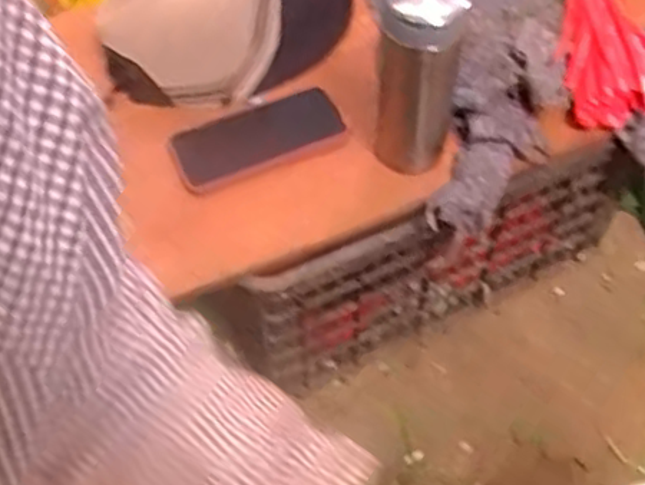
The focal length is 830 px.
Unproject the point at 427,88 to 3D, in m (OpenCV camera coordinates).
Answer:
(0.090, -0.130, 0.701)

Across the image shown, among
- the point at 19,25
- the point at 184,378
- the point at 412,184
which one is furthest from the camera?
the point at 412,184

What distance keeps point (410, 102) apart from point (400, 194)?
0.10m

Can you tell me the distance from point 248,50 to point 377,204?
7.89 inches

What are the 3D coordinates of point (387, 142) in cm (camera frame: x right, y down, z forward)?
(6.2, -9.4, 78.8)

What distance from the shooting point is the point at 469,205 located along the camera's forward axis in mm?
764

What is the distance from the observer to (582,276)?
1058 mm

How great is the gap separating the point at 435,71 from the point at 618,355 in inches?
18.81

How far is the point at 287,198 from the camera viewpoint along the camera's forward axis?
0.78 m

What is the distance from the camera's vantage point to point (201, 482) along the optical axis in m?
0.42

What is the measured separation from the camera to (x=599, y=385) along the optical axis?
0.96 meters

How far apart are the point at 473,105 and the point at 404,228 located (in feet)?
0.44

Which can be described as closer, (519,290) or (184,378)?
(184,378)

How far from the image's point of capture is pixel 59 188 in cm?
26.2

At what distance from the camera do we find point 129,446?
0.43 metres

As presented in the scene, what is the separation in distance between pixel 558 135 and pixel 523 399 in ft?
1.08

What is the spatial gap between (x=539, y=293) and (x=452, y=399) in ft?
0.60

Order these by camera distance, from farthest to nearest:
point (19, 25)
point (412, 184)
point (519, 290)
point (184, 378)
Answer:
point (519, 290) > point (412, 184) > point (184, 378) > point (19, 25)

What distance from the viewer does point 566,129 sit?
81.4cm

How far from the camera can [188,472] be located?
0.42m

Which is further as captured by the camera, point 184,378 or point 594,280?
point 594,280

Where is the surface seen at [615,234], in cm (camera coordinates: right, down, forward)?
(39.1, -1.0, 109.2)

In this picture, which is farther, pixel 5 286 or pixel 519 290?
pixel 519 290
